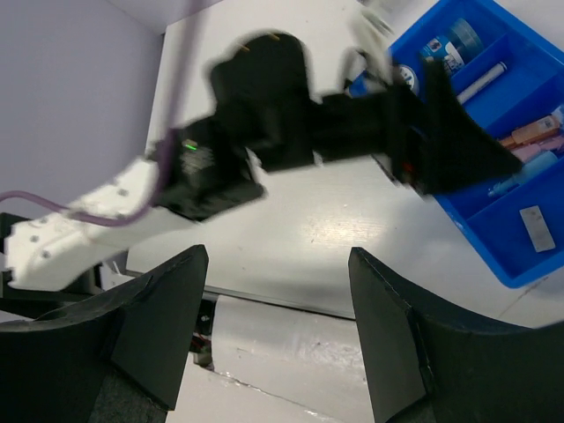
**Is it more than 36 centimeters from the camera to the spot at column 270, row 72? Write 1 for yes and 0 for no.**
0

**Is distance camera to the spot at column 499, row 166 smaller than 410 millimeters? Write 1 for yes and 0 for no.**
1

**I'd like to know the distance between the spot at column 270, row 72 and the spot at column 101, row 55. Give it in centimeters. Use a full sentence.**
The spot at column 101, row 55 lies at a distance from the spot at column 270, row 72 of about 88.0 centimeters.

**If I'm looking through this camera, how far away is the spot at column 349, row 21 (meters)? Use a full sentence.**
Measured from the camera, the spot at column 349, row 21 is 0.632 meters away.

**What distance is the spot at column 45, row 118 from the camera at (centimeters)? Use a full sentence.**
Relative to the camera, the spot at column 45, row 118 sits at a depth of 78.3 centimeters.

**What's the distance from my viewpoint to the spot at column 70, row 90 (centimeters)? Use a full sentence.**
The spot at column 70, row 90 sits 82.6 centimeters from the camera.

